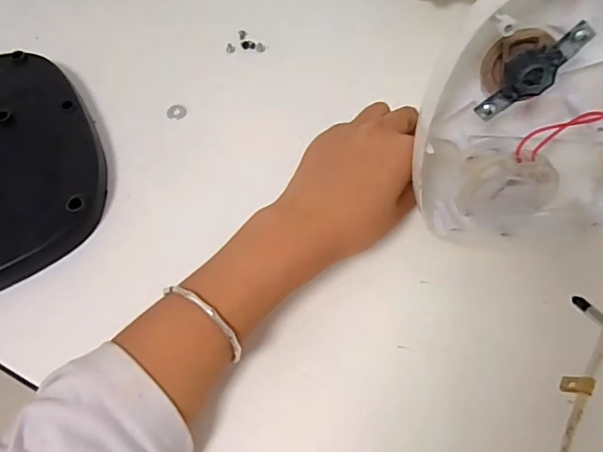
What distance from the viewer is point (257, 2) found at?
46.2cm

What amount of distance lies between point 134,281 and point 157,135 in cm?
12.4

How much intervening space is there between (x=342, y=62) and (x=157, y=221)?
0.217 meters

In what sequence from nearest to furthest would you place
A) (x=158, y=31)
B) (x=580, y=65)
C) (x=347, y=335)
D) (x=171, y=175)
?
(x=580, y=65) < (x=347, y=335) < (x=171, y=175) < (x=158, y=31)

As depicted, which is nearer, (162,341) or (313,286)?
(162,341)

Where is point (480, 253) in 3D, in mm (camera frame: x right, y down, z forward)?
(118, 17, 328)

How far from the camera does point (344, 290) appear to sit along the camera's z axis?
1.023 feet

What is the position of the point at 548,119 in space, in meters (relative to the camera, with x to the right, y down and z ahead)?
(0.140, -0.062, 0.281)

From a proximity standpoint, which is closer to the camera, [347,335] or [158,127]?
[347,335]

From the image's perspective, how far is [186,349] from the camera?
0.804 feet

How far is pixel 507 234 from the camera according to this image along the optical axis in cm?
33.3

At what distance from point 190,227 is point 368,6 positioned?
0.908 ft

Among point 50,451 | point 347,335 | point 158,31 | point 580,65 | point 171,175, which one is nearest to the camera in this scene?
point 50,451

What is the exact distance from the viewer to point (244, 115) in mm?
396

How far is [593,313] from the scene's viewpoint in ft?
0.803

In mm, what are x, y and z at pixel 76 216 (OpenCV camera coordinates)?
(-158, -7, 324)

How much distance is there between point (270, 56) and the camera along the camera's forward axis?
0.423m

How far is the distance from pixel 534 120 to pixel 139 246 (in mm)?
265

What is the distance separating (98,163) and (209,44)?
0.522 ft

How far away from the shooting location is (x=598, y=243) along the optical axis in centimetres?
32.1

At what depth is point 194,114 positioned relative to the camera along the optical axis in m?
0.390

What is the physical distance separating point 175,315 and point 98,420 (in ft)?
0.197
